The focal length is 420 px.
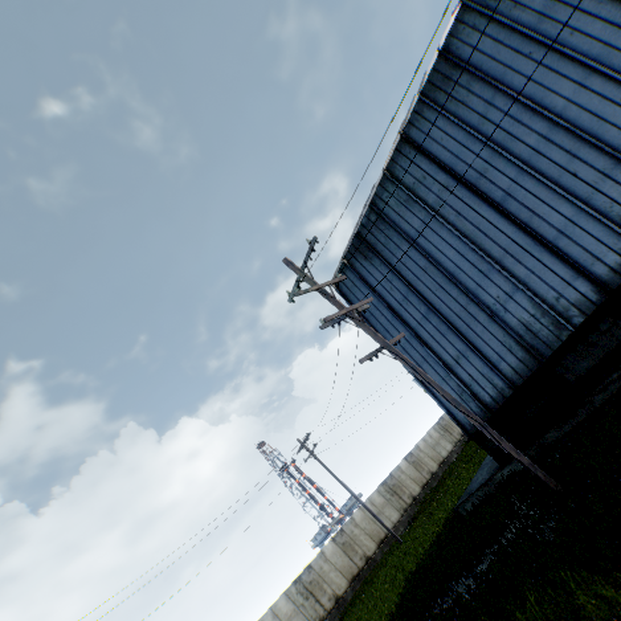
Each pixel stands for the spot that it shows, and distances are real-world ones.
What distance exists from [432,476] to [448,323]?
2502 centimetres

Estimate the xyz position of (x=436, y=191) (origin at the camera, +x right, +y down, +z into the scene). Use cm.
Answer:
(479, -437, 1597)

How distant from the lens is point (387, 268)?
18163mm

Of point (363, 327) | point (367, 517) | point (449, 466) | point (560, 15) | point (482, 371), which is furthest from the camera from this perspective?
point (449, 466)

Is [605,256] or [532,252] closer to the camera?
[605,256]

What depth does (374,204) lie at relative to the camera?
18.4m

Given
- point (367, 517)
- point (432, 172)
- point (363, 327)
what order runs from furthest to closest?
1. point (367, 517)
2. point (432, 172)
3. point (363, 327)

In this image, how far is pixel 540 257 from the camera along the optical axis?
43.2 feet

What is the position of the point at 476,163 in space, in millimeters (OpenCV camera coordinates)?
(5752, -4970, 14648)

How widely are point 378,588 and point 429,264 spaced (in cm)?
1622

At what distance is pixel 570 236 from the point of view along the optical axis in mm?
12454

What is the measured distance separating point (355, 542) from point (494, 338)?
21319 millimetres

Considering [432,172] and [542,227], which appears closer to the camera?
[542,227]

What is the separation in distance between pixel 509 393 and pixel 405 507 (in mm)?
22208

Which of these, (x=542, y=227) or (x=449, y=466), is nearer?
(x=542, y=227)

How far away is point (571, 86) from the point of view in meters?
12.2

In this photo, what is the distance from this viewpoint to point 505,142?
1381cm

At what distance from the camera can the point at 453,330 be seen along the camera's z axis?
15878mm

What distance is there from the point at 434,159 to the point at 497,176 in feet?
8.55

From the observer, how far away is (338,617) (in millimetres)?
24085

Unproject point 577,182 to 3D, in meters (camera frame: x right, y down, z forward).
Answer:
(7.89, -3.73, 12.20)

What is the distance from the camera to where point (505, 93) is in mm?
13701

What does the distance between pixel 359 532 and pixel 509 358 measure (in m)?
21.3
